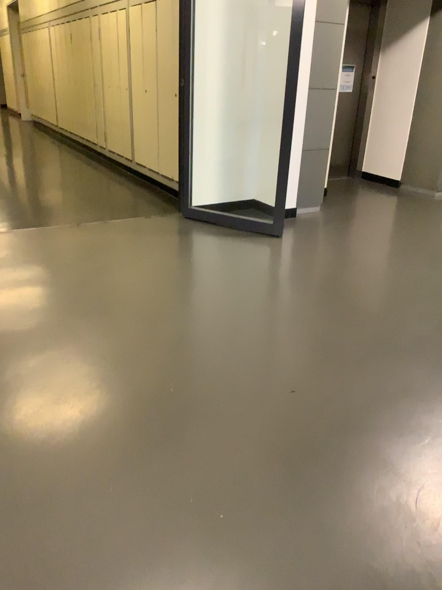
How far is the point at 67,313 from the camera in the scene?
2596mm

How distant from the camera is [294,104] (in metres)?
4.12

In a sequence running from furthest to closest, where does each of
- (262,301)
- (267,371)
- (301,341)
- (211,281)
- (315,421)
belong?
(211,281), (262,301), (301,341), (267,371), (315,421)

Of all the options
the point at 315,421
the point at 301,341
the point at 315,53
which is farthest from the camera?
the point at 315,53

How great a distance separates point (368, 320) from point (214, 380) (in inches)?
39.4

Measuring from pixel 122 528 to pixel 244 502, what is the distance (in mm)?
365

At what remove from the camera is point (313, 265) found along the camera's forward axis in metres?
3.38

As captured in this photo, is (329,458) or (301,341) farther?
(301,341)

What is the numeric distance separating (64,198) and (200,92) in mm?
1674

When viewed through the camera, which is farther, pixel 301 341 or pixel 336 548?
pixel 301 341

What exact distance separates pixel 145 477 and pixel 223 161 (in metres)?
3.40

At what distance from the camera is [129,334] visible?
2424mm

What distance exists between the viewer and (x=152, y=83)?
16.2 feet

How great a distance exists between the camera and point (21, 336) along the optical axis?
236 centimetres

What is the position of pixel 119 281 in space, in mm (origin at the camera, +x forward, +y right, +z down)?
(3016, -616, -45)

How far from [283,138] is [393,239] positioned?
1.27m

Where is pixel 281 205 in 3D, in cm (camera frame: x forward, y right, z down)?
(434, 54, -74)

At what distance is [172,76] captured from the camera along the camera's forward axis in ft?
15.4

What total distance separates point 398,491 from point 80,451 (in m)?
1.04

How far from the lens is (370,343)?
2.40m

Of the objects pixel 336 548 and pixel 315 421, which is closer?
pixel 336 548

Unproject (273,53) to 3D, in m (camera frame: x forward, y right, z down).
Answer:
(4.30, 0.47, -2.06)

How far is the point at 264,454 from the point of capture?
1.69m
